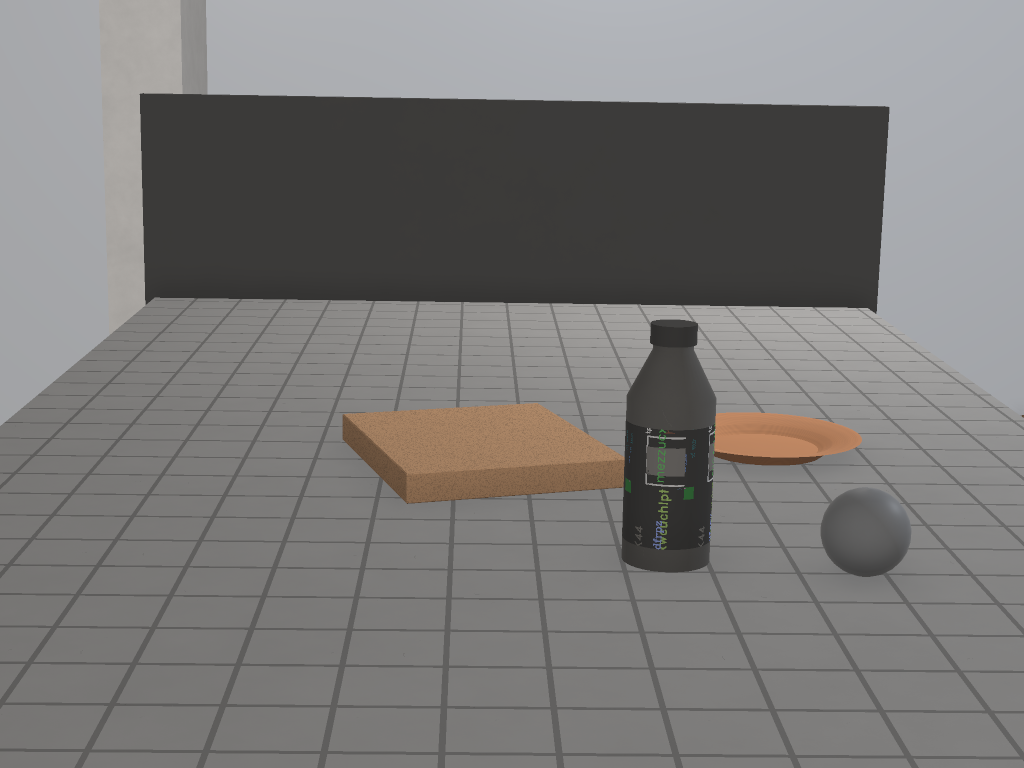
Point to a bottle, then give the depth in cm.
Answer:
(669,455), 105.9 cm

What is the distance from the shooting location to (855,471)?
1.33 m

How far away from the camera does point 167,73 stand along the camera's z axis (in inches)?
157.71

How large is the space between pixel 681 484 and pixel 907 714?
0.823ft

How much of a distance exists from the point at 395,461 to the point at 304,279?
0.91m

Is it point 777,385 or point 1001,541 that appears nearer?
point 1001,541

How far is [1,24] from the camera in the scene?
14.182 ft

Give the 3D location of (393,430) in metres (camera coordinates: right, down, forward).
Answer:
(-0.095, 0.037, 1.344)

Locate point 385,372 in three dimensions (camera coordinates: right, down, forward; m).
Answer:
(-0.127, -0.012, 1.685)

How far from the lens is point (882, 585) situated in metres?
1.06

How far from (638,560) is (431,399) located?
519 millimetres

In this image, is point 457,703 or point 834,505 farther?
point 834,505

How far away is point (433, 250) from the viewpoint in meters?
2.12

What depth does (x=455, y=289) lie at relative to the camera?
2128mm

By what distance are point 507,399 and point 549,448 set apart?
0.922 ft

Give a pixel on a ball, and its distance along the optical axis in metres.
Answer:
(865, 532), 1.044 metres

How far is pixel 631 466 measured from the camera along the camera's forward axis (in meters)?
1.08

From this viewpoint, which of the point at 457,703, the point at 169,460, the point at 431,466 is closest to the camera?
the point at 457,703

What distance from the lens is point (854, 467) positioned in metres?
1.35
